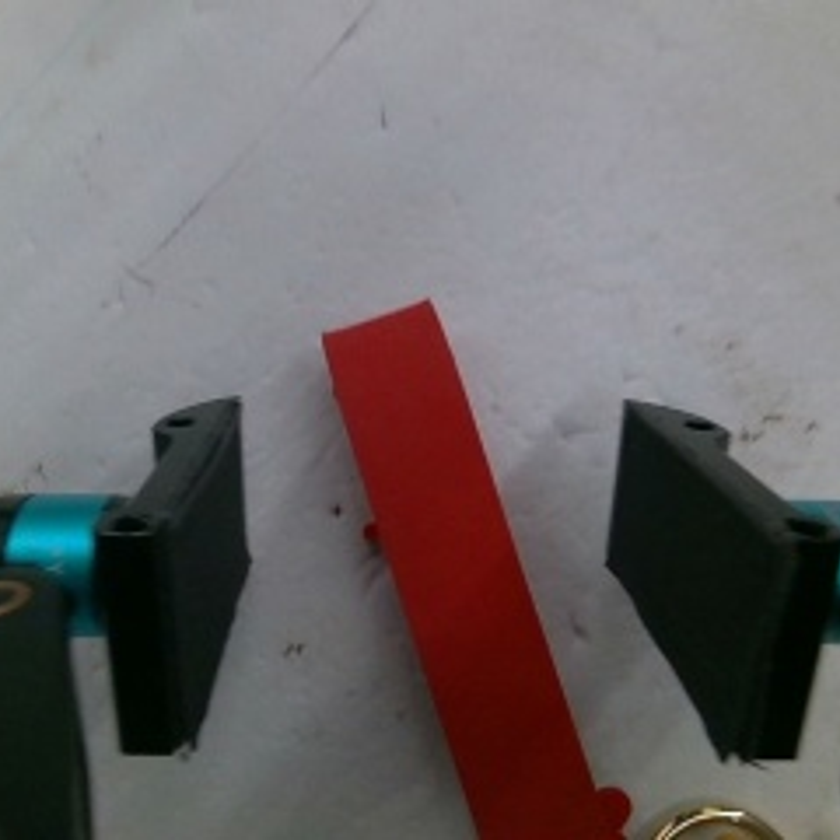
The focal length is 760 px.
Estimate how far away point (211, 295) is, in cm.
11.8
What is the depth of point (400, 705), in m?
0.107
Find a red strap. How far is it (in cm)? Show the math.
Pixel: (533, 796)
Edge pixels: (406, 607), (519, 569)
Apparent size = sqrt((519 - 406)^2 + (607 - 569)^2) = 119 px
Physical size: about 1.5 cm
Depth = focal length * physical size / apparent size = 760 * 1.5 / 119 = 9.6 cm
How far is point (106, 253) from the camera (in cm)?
11.9
